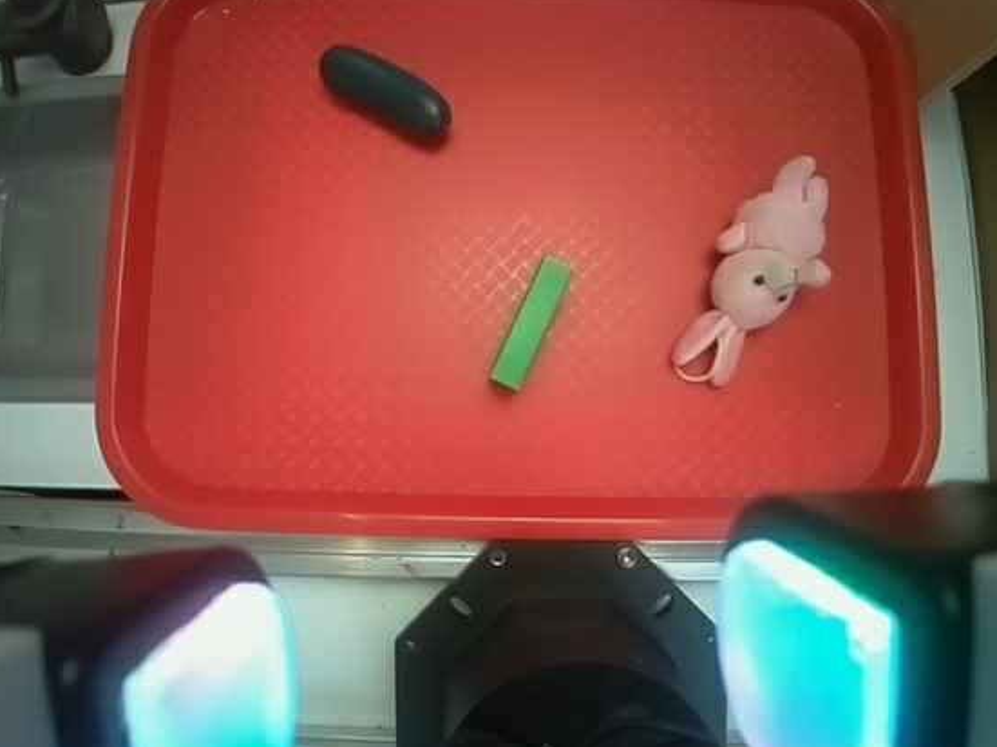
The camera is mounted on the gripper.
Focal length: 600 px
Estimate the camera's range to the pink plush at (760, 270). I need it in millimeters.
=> The estimated depth of the pink plush at (760, 270) from the camera is 278 mm.
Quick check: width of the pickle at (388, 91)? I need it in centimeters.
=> The breadth of the pickle at (388, 91) is about 2.6 cm.
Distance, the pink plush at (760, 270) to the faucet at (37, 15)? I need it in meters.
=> The faucet at (37, 15) lies at a distance from the pink plush at (760, 270) of about 0.382 m.
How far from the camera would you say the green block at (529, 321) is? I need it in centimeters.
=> Relative to the camera, the green block at (529, 321) sits at a depth of 27.4 cm.
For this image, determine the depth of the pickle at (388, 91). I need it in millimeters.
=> The camera is separated from the pickle at (388, 91) by 285 mm.
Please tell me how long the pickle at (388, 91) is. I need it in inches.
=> In real life, the pickle at (388, 91) is about 2.8 in long.
